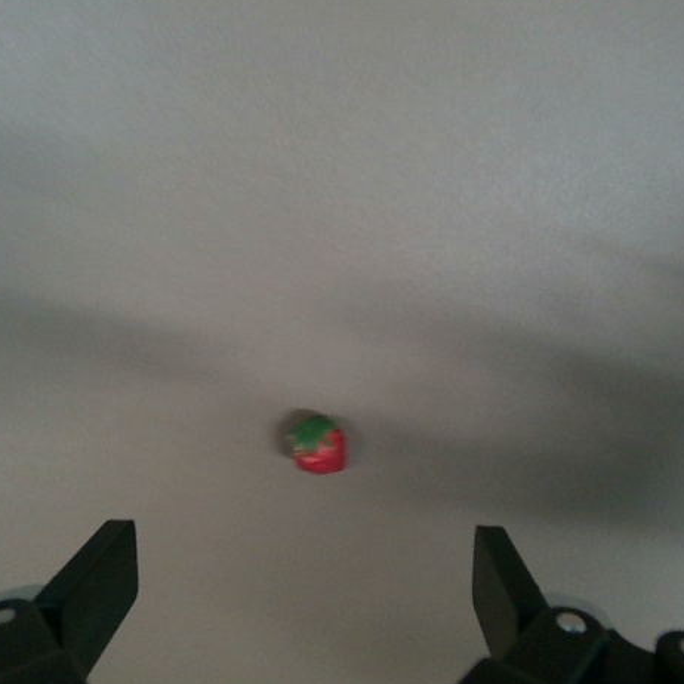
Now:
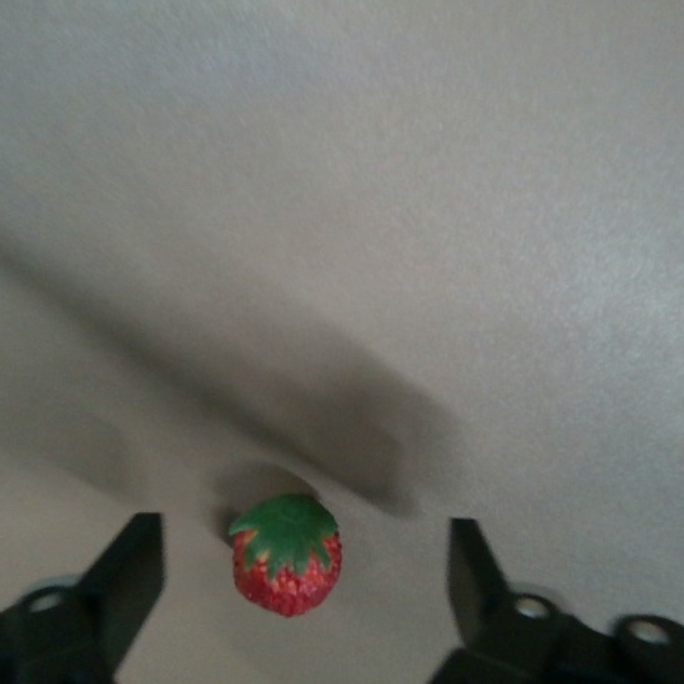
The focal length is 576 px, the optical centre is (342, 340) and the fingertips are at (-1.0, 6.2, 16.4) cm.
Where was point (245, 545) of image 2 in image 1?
[290, 444]
